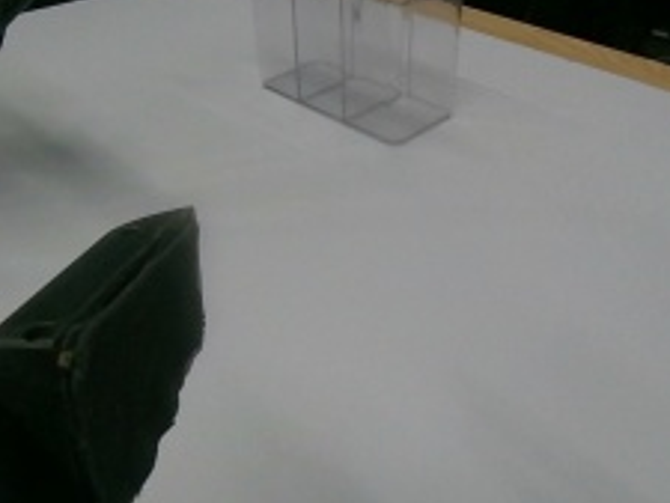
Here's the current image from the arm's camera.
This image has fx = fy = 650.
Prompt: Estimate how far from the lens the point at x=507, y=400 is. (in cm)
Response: Looks like 23.5 cm.

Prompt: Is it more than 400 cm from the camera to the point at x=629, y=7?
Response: Nope

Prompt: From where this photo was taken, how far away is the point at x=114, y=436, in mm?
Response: Somewhere near 72 mm.

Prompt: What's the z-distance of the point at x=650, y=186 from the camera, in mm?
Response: I'd estimate 339 mm.

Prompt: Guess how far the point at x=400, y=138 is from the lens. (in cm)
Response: About 37.8 cm from the camera.

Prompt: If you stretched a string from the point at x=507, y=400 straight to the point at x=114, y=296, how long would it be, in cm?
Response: The distance is about 19.0 cm.

